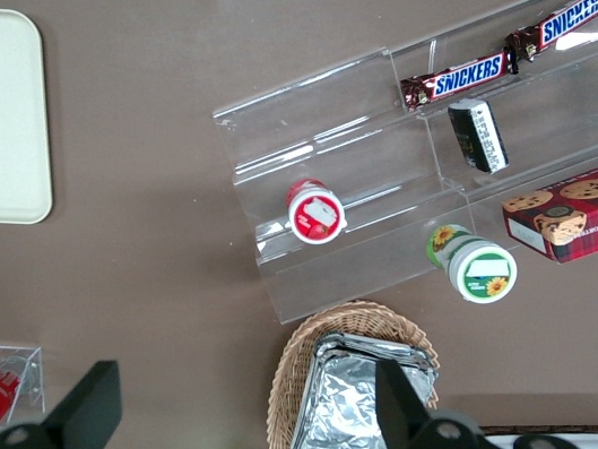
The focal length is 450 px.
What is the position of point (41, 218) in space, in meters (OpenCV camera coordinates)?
(-0.333, -0.007, 0.570)

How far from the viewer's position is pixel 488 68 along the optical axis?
490 millimetres

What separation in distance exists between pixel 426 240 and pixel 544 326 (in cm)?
30.3

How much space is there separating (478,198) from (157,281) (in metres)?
0.420

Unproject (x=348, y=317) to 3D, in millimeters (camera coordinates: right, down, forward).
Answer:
(68, 128, 628)

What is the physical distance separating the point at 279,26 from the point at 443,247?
32.1cm

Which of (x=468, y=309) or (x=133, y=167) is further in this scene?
(x=468, y=309)

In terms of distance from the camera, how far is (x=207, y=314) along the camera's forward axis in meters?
0.628

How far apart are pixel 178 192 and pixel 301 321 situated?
248mm

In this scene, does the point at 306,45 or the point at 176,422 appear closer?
the point at 306,45

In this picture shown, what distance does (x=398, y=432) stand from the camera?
11.7 cm

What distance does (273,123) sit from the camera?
55.9 cm

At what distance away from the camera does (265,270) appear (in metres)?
0.581

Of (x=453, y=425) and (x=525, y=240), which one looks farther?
(x=525, y=240)

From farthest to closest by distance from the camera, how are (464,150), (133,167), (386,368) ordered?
(133,167) → (464,150) → (386,368)

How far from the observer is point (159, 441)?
26.67 inches

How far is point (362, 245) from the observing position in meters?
0.524

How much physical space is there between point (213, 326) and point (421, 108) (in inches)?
15.83

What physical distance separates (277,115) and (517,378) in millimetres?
519

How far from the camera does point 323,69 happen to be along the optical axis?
1.790ft

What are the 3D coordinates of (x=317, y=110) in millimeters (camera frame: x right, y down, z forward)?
(22, -143, 557)

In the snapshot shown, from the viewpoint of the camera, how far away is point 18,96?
0.532m

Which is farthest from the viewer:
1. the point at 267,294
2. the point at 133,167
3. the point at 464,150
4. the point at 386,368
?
the point at 267,294
